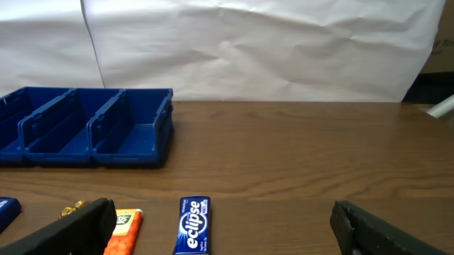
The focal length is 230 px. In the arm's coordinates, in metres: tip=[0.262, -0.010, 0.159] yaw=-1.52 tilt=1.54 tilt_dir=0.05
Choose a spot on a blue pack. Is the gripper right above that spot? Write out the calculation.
Blue pack: pixel (193, 226)
Where the gripper would land: below the picture
Offset right in the picture ≈ -0.037 m
Offset up in the picture ≈ 0.100 m
Picture right, in the arm's axes = (cos(yaw), sin(yaw)) = (cos(-1.52), sin(-1.52)) = (0.051, -0.999)
Picture up, in the arm's axes = (-sin(yaw), cos(yaw)) = (0.999, 0.051)
Move = offset right × picture right + offset up × picture up = -0.037 × (0.051, -0.999) + 0.100 × (0.999, 0.051) = (0.098, 0.042) m
Target = tip + move = (0.262, -0.010) + (0.098, 0.042) = (0.360, 0.032) m
Distance to move = √(0.098² + 0.042²) = 0.107 m
Lined up (within 0.02 m)? 0.107 ≥ 0.02, so no
